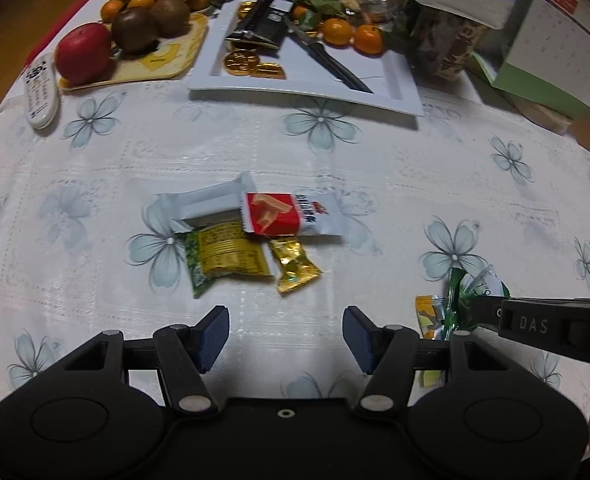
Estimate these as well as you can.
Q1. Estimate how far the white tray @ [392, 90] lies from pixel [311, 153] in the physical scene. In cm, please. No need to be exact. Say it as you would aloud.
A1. Fourteen centimetres.

